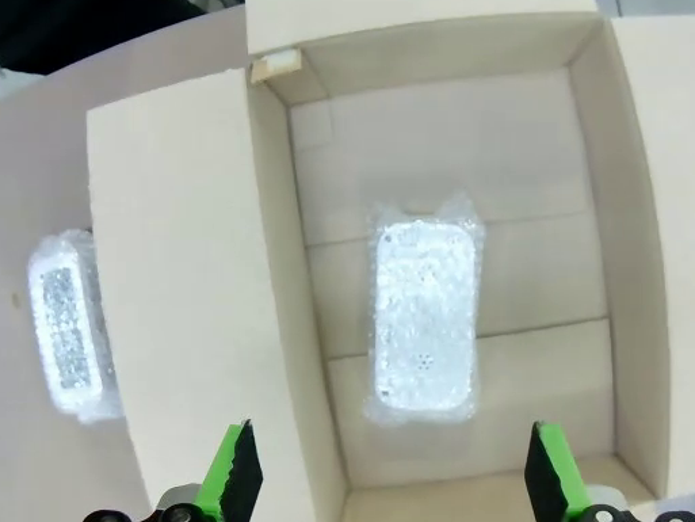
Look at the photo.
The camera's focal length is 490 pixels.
Operator: From the camera's viewpoint, is the point at 431,11 closer in than the point at 61,377?
A) Yes
B) No
Robot: A) Yes
Operator: Let me know the depth of the point at 114,288.
A) 9.3 cm
B) 55.9 cm
C) 30.8 cm
D) 16.9 cm
Robot: C) 30.8 cm
Operator: So which is further, the point at 225,267 or the point at 37,87?
A) the point at 37,87
B) the point at 225,267
Robot: A) the point at 37,87
Operator: Which is at less depth: the point at 485,507 or the point at 676,393?
A) the point at 485,507
B) the point at 676,393
Robot: B) the point at 676,393
Operator: How far apart are the point at 676,393 and the point at 485,507 in real space, point to point?
A) 4.7 cm
B) 17.0 cm
C) 9.0 cm
Robot: B) 17.0 cm
Operator: how far is it the point at 61,377 to the point at 37,87
A) 32.1 cm
B) 49.4 cm
Robot: A) 32.1 cm
